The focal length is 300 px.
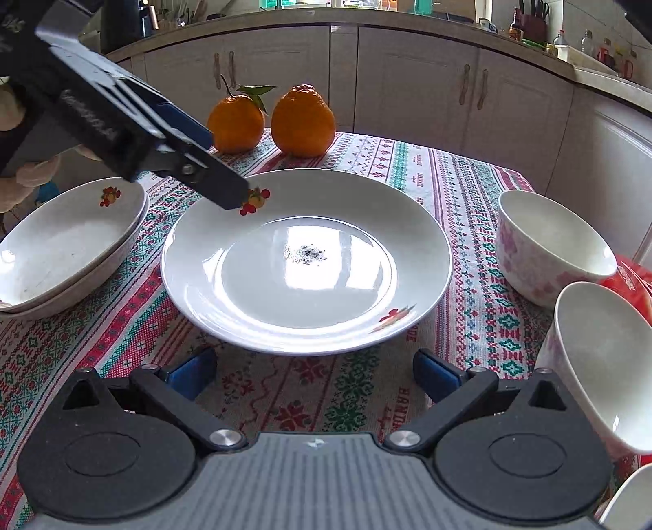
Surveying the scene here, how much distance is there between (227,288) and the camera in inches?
7.41

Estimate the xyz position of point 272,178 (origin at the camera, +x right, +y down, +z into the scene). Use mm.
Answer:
(-37, -86, 245)

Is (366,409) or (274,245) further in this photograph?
(274,245)

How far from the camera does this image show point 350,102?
2.852 feet

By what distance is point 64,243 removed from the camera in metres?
0.22

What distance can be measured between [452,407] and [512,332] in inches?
5.31

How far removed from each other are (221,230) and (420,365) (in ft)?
0.55

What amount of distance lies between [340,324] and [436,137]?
3.116 ft

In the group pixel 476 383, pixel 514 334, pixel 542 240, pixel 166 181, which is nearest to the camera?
pixel 476 383

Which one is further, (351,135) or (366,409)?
(351,135)

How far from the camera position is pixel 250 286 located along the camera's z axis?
19.1 cm

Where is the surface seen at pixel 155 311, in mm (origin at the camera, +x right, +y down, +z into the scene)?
(-104, 20, 176)

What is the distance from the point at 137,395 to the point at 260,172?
0.973 ft

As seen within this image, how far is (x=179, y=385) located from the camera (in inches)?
3.82

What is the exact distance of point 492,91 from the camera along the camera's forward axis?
2.317ft

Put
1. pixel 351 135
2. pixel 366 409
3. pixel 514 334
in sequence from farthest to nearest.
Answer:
pixel 351 135 → pixel 514 334 → pixel 366 409

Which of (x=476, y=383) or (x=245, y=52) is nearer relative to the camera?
(x=476, y=383)

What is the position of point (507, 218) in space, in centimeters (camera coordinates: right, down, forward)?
(12.5, -4.0, 16.7)

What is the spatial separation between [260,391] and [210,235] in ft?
0.40

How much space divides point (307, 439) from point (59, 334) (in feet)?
0.67

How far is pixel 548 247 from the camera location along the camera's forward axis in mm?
205

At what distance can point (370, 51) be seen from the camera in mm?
734

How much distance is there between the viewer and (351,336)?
6.14 inches
